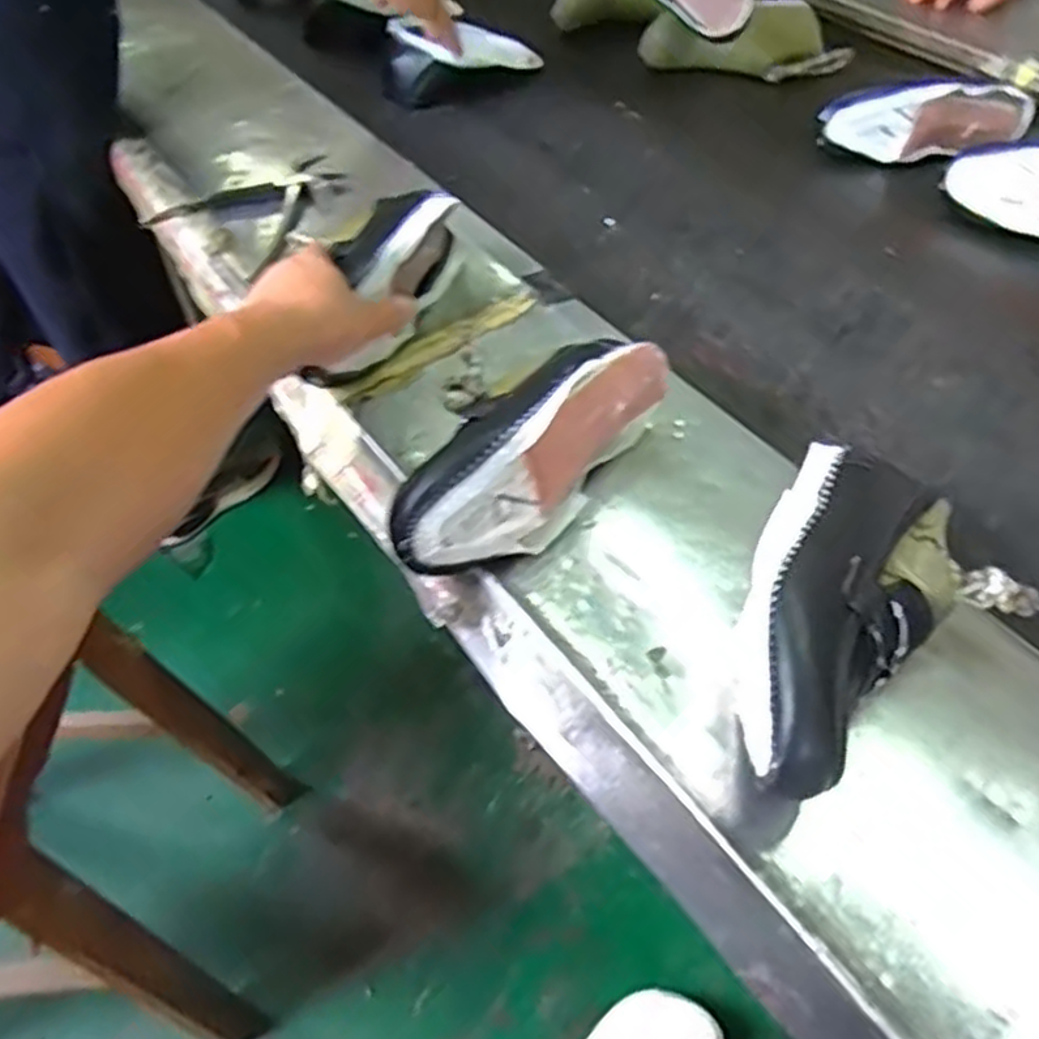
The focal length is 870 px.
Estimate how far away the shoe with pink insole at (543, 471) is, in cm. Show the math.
Edges: (415, 573), (654, 344)
True span ≈ 21.2 cm
Apparent span = √((654 - 415)² + (573 - 344)²) = 331 px
Distance = focal length · true span / apparent span = 870 · 21.2 / 331 = 55.7 cm
